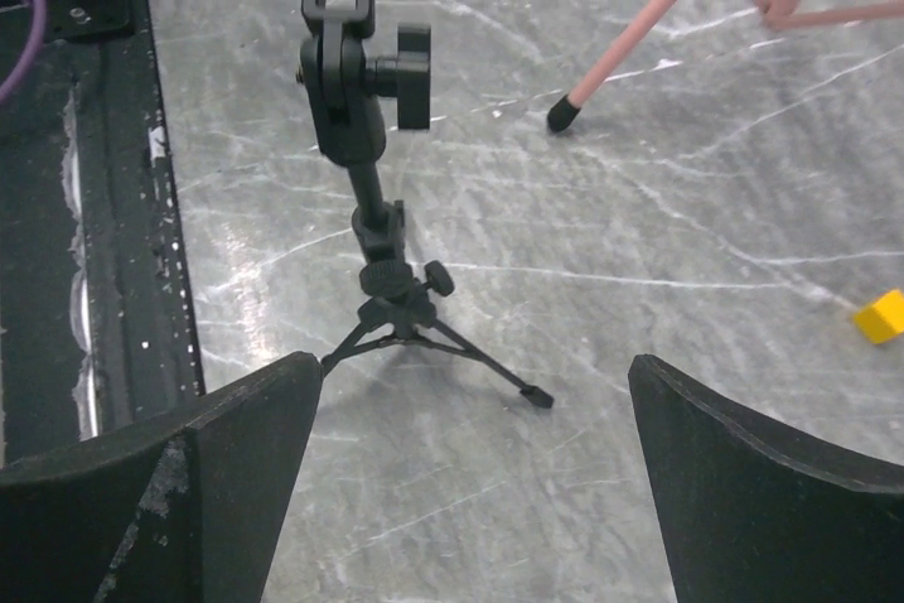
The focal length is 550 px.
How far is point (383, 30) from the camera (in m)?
0.48
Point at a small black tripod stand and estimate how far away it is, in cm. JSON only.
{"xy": [346, 78], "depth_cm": 14.6}
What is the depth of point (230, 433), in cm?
10.2
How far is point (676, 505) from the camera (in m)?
0.12
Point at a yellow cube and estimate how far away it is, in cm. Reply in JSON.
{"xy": [892, 314], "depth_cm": 37.3}
